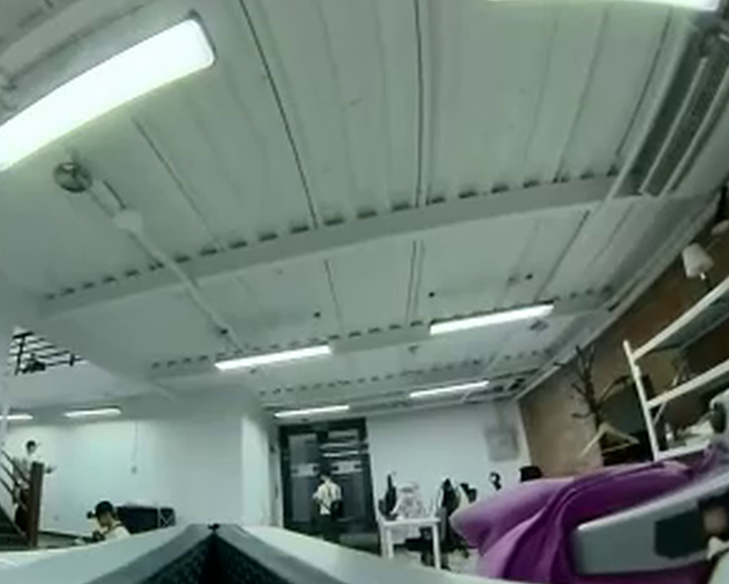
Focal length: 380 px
measured distance pixel <372, 264> to pixel <417, 149> (cm) = 122
less depth (pixel <289, 196> vs pixel <201, 334>) = pixel <289, 196>
measured depth of pixel <539, 149> (cm) = 263
viewer distance to pixel <417, 149> (cm) = 242
pixel <26, 424> depth value (cm) = 419
farther from camera (pixel <108, 134> vs pixel <372, 264>) = pixel <372, 264>
